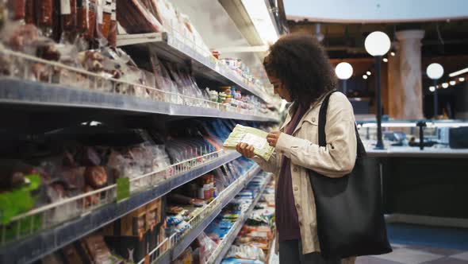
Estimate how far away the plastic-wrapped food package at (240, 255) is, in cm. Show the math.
Edges: (222, 261), (264, 261)
Actual span: about 31.6 cm
Span in the image = 264 - 222 = 42 px
Focal length: about 390 px
Distance = focal length * actual span / span in the image = 390 * 31.6 / 42 = 293.4 cm
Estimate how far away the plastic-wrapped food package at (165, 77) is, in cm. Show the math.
Edges: (150, 56), (182, 103)
Actual span: about 24.4 cm
Span in the image = sqrt((182 - 150)^2 + (103 - 56)^2) = 57 px
Distance = focal length * actual span / span in the image = 390 * 24.4 / 57 = 166.9 cm
